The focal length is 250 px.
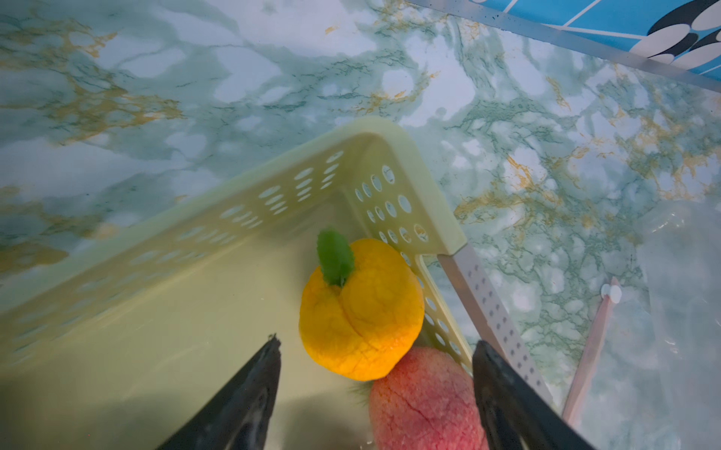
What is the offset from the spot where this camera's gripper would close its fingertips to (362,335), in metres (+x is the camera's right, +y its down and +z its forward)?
(-0.005, 0.004, 0.023)

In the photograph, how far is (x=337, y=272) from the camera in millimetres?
123

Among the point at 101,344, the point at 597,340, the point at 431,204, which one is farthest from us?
the point at 597,340

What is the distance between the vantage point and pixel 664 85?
0.335m

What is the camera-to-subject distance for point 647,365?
26.1 cm

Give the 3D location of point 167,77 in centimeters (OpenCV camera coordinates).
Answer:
(-12.8, -7.9, 15.7)

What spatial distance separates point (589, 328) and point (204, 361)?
1.049 feet

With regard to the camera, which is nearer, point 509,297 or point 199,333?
point 199,333

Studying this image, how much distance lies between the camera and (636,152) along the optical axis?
0.296 meters

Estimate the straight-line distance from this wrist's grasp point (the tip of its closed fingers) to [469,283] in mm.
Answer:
50

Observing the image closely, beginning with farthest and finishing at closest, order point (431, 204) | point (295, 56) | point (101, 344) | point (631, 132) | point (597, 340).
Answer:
point (631, 132) → point (597, 340) → point (295, 56) → point (101, 344) → point (431, 204)

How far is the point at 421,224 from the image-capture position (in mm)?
119

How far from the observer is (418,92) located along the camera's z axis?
8.40 inches

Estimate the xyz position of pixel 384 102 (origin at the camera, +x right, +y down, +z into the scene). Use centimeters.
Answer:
(1.0, -8.2, 20.2)

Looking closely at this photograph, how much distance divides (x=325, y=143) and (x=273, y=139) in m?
0.090

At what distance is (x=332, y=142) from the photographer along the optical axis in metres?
0.100

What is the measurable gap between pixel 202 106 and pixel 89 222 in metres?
0.086

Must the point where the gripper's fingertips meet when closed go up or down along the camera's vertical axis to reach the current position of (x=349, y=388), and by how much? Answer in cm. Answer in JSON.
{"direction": "down", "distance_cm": 5.9}

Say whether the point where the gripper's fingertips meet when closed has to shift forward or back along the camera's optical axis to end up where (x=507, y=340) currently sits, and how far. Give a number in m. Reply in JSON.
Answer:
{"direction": "forward", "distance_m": 0.018}

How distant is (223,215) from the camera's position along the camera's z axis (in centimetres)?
9.8

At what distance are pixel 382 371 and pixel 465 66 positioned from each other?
23.9 centimetres

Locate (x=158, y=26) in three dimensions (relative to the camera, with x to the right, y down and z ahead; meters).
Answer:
(-0.136, -0.110, 0.159)

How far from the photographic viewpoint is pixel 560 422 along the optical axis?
0.062m

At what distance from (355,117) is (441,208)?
115 mm

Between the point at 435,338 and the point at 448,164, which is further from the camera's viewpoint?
the point at 448,164

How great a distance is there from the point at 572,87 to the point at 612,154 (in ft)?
0.277
